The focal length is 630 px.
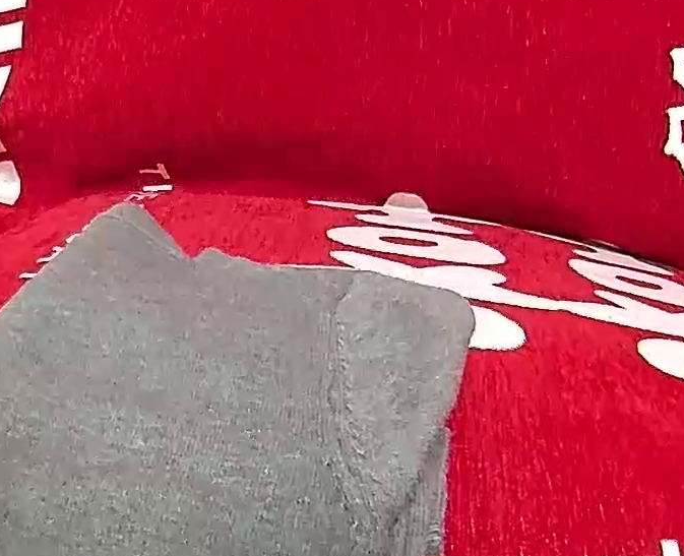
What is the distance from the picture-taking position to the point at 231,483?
18.1 cm

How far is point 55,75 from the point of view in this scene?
57.8 cm

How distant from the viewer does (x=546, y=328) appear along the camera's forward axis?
1.221 ft

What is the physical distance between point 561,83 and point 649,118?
3.30 inches

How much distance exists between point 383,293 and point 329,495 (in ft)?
0.423

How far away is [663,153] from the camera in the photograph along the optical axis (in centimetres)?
49.6

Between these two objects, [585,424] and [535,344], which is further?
[535,344]

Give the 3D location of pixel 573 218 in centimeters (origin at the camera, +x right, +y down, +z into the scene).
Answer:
(20.7, -6.1, 53.8)

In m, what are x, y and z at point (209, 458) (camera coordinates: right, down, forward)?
(-0.042, 0.057, 0.189)

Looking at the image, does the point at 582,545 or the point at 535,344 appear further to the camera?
the point at 535,344

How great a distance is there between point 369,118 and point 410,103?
0.037m

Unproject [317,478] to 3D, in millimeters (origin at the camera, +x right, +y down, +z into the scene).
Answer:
(-7, 60, 182)

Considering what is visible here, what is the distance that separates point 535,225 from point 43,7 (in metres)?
0.556

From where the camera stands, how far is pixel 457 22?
0.507 metres

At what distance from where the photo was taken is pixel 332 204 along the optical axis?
58.3cm

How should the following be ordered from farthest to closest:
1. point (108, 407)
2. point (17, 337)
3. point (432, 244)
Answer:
point (432, 244)
point (17, 337)
point (108, 407)

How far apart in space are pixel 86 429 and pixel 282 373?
0.243 ft

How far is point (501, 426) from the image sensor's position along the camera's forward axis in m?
0.280

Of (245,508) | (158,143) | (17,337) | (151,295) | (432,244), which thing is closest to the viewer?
(245,508)

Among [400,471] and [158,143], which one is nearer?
[400,471]

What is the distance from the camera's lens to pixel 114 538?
16.4 cm

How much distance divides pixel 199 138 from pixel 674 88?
17.04 inches

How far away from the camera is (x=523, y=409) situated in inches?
11.54
